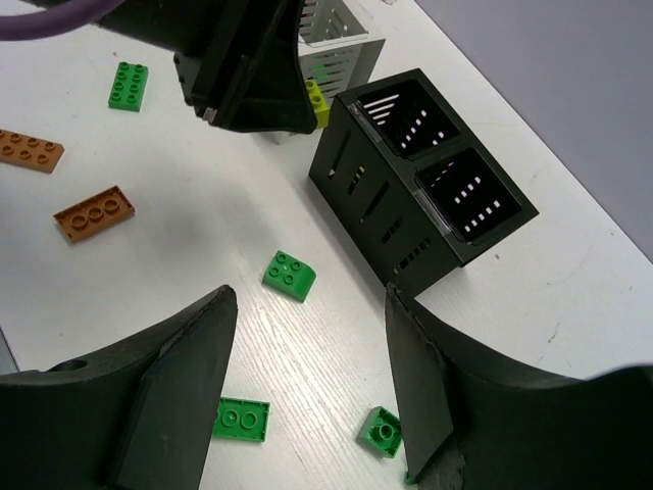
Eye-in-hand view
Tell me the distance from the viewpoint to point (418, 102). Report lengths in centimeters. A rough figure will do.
Its depth is about 40cm.
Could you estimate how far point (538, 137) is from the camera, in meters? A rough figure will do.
Looks like 0.61m.
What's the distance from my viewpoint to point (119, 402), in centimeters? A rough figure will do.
7cm or so.
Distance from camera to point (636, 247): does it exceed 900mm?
Nope.
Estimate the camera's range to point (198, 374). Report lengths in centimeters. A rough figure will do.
Approximately 11cm.
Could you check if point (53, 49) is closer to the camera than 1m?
Yep.
